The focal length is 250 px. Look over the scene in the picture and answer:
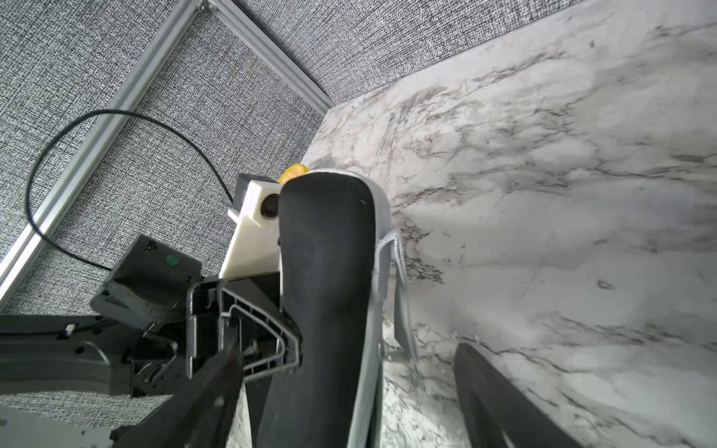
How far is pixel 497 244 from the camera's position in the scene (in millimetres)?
226

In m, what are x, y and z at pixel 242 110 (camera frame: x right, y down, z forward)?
(-0.294, -0.274, 0.693)

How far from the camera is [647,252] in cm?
15.8

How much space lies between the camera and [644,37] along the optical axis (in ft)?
0.692

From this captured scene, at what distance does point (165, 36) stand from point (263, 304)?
696 mm

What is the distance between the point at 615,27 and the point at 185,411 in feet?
1.301

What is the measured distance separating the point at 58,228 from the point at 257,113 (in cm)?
49.9

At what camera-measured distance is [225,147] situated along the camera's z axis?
0.680 metres

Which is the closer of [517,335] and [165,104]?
[517,335]

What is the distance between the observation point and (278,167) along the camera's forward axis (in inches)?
29.71

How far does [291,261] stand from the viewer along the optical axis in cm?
13.8

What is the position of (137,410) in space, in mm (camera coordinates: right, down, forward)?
(-519, 446, 616)

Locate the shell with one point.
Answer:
(325, 271)

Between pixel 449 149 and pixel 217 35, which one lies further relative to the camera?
pixel 217 35

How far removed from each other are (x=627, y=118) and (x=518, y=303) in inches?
6.24

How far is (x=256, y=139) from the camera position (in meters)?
0.718

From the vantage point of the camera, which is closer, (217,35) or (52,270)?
(52,270)

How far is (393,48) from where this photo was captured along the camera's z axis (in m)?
0.477
